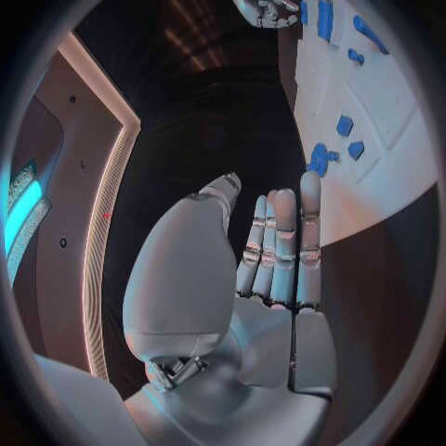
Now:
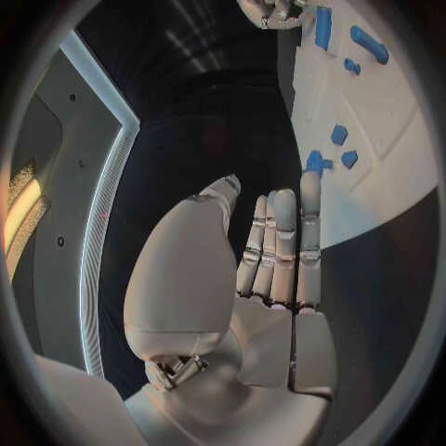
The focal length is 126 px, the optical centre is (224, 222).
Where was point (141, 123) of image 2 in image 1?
[142, 123]
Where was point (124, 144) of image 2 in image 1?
[124, 144]
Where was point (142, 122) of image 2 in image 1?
[143, 122]
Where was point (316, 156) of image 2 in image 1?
[321, 149]
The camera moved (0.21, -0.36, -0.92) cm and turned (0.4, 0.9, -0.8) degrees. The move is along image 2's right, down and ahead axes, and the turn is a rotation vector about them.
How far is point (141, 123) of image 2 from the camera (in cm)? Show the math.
In image 1: (142, 123)
Lens distortion: too large to triangulate
Depth ≈ 142.7 cm
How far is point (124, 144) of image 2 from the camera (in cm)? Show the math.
In image 1: (124, 144)
Lens distortion: too large to triangulate
Depth ≈ 122.5 cm
